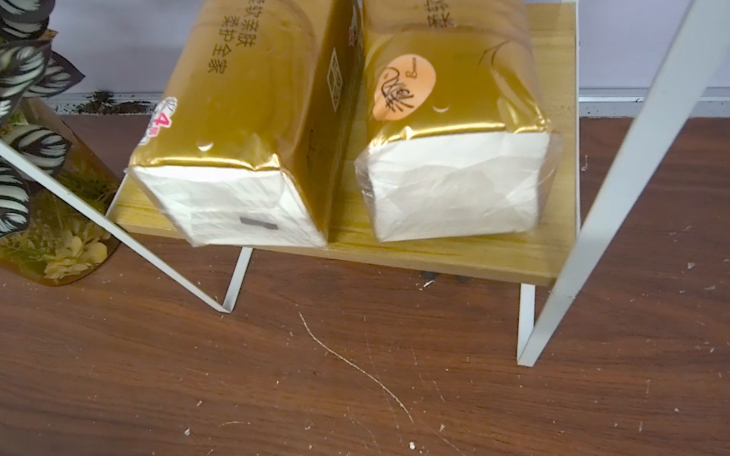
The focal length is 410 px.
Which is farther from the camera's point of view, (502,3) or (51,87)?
(51,87)

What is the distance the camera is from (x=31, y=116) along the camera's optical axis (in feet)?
1.04

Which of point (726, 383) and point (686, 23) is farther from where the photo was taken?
point (726, 383)

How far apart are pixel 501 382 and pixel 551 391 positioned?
0.04 meters

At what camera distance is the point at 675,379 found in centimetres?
32.6

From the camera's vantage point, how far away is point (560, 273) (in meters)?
0.21

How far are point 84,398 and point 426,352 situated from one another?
0.34m

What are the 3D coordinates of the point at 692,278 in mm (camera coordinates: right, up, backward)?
(283, -42, -363)

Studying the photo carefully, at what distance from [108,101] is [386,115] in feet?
1.95

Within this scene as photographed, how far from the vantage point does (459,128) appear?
161mm

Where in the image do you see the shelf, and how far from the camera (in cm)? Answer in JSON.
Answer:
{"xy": [382, 247], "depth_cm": 23.1}

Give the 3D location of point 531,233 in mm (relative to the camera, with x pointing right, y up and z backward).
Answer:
(88, -3, -221)

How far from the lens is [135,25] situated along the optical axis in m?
0.50

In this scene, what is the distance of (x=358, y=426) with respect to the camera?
345 mm

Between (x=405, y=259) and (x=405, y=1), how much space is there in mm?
118

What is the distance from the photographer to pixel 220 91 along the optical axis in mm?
191

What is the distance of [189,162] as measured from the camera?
0.18m

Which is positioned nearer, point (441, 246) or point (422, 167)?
point (422, 167)
